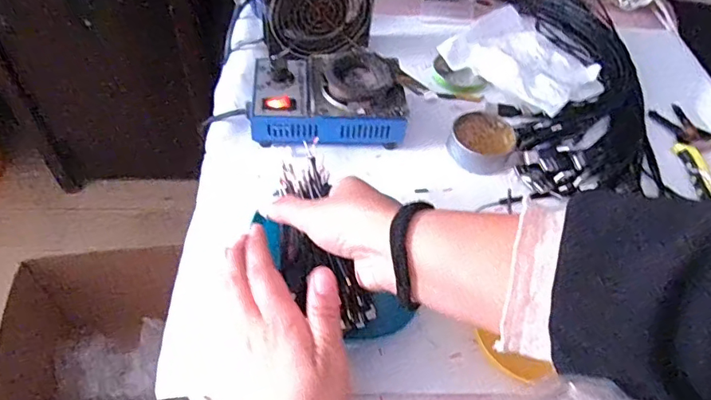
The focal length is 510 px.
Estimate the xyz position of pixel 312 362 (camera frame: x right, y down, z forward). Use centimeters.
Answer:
(-2.6, 9.8, 30.8)

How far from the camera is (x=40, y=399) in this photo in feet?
2.45

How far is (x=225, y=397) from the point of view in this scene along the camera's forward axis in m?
0.36

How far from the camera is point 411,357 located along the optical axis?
15.47 inches

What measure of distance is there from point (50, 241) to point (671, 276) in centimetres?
121.2

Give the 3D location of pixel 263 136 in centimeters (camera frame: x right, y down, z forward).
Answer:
(-8.9, -6.1, 49.7)

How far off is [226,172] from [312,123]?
0.308 ft

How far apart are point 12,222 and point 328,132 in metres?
0.94

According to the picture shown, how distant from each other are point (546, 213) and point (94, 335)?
0.83 m

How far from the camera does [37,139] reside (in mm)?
977

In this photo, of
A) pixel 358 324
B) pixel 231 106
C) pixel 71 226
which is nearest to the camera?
pixel 358 324

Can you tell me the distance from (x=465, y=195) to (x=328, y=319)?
0.735 ft

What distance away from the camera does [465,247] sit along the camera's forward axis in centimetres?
27.9

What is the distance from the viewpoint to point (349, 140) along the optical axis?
50.7 centimetres

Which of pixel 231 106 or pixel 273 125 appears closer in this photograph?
pixel 273 125

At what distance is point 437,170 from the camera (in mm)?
512

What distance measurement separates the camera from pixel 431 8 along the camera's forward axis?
2.207 ft

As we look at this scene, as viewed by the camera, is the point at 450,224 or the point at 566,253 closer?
the point at 566,253

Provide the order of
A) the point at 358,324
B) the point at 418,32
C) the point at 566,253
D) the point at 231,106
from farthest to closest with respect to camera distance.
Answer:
the point at 418,32 → the point at 231,106 → the point at 358,324 → the point at 566,253

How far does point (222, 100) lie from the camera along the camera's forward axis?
546 millimetres

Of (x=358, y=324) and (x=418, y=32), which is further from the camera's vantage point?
(x=418, y=32)

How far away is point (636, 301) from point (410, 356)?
19.9cm

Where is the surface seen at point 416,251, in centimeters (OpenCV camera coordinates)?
(3.5, 2.9, 29.3)
